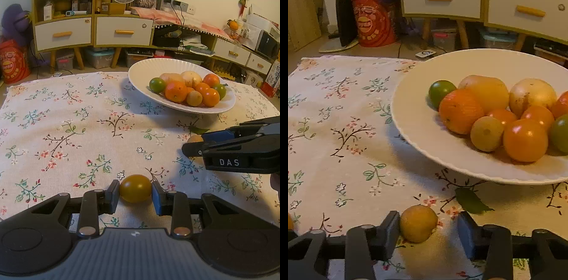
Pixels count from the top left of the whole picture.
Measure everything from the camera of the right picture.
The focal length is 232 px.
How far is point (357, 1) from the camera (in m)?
0.960
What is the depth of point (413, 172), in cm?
19.5
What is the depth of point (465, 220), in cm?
11.8
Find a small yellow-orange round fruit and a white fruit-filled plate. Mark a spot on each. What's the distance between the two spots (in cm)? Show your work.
Small yellow-orange round fruit: pixel (419, 223), depth ≈ 14.5 cm
White fruit-filled plate: pixel (418, 142), depth ≈ 16.1 cm
Offset in the image plane ≈ 5.3 cm
Depth offset = 16.1 - 14.5 = 1.6 cm
Distance = √(offset in the image plane² + depth offset²) = √(5.3² + 1.6²) = 5.5 cm
